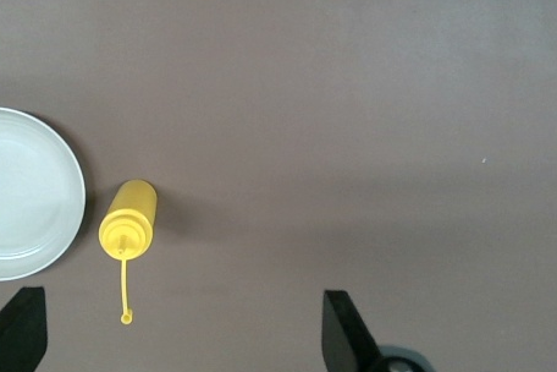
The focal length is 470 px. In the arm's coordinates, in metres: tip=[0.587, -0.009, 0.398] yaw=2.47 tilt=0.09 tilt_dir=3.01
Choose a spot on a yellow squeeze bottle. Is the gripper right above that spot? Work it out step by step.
Yellow squeeze bottle: at (127, 224)
Where the gripper would land: (182, 155)
Gap right in the picture ≈ -0.050 m
Gap up in the picture ≈ -0.041 m
Picture right, in the arm's axes = (cos(yaw), sin(yaw)) = (cos(2.47), sin(2.47)) = (-0.783, 0.622)
Picture up, in the arm's axes = (-sin(yaw), cos(yaw)) = (-0.622, -0.783)
Move = gap right × picture right + gap up × picture up = -0.050 × (-0.783, 0.622) + (-0.041) × (-0.622, -0.783) = (0.065, 0.001) m
Target = tip + move = (0.587, -0.009) + (0.065, 0.001) = (0.652, -0.008) m
Length of the move = √(0.065² + 0.001²) = 0.065 m
Lined up (within 0.02 m)? 0.065 ≥ 0.02, so no
